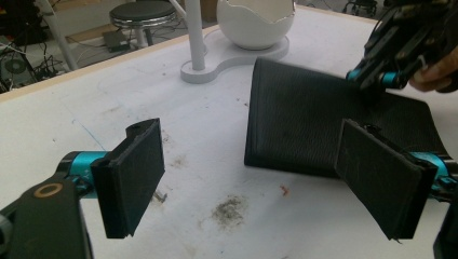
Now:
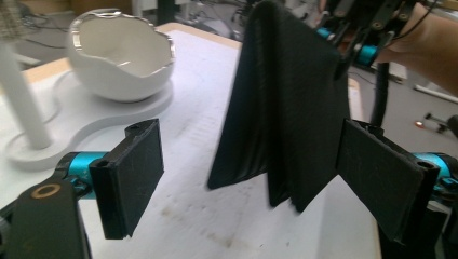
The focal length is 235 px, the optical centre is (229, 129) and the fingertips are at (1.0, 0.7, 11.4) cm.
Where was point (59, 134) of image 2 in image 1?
[208, 63]
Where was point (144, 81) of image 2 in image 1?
[271, 27]
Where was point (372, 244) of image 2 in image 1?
out of view
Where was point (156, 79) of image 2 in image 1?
[279, 27]
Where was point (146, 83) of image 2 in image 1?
[272, 30]
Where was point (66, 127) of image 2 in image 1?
[212, 60]
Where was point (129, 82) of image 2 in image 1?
[259, 27]
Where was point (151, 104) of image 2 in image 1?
[271, 51]
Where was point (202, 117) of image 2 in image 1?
[314, 64]
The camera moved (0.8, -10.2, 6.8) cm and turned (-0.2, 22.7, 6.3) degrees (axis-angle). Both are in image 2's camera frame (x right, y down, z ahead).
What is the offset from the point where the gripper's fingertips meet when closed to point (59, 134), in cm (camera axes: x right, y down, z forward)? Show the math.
Match in image 1: (208, 63)
Lens distortion: small
With the camera's turn undone = (208, 63) rotated by (0.2, -22.7, -6.3) degrees = (96, 62)
Parallax in y = 62 - 134 = -72 px
Pixels from centre = 62 - 129 = -67 px
Depth = (focal length · move down - pixels from centre · move ahead) / parallax = (235 · (-10.2) - (-67) · 6.8) / (-72) = (-2397 - (-455.6)) / (-72) = -1941.4 / (-72) = 27.0 cm
Right of the camera = (x - centre x) · depth / focal length = (59 - 229) · 27.0 / 235 = -19.5 cm
Down from the camera = (y - centre y) · depth / focal length = (134 - 129) · 27.0 / 235 = 0.6 cm
Offset = (right, down, depth) - fingertips = (-19.5, 0.6, 27.0) - (1.0, 0.7, 11.4) = (-20.5, -0.1, 15.6) cm
Would closing now pinch that exact spot? no
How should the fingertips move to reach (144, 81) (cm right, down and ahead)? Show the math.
Match in image 1: (271, 27)
Lens distortion: small
With the camera's turn undone = (271, 27) rotated by (0.2, -22.7, -6.3) degrees = (165, 25)
Parallax in y = 25 - 81 = -56 px
Pixels from centre = 25 - 129 = -104 px
Depth = (focal length · move down - pixels from centre · move ahead) / parallax = (235 · (-10.2) - (-104) · 6.8) / (-56) = (-2397 - (-707.2)) / (-56) = -1689.8 / (-56) = 30.2 cm
Right of the camera = (x - centre x) · depth / focal length = (144 - 229) · 30.2 / 235 = -10.9 cm
Down from the camera = (y - centre y) · depth / focal length = (81 - 129) · 30.2 / 235 = -6.2 cm
Offset = (right, down, depth) - fingertips = (-10.9, -6.2, 30.2) - (1.0, 0.7, 11.4) = (-11.9, -6.9, 18.8) cm
Would closing now pinch that exact spot? no
